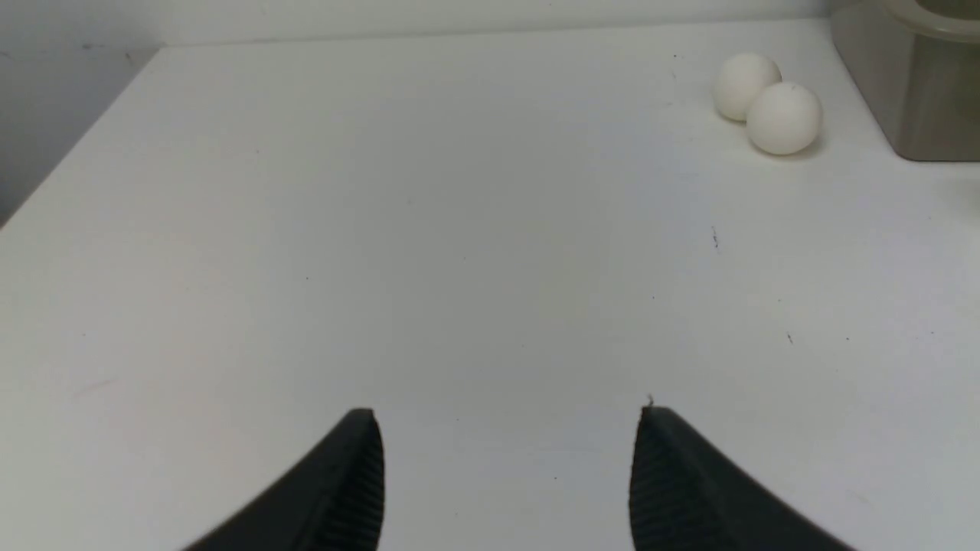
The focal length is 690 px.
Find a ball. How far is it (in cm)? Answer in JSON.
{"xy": [750, 73], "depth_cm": 40.7}
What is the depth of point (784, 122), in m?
0.38
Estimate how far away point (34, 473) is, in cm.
27.4
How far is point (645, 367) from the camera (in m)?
0.30
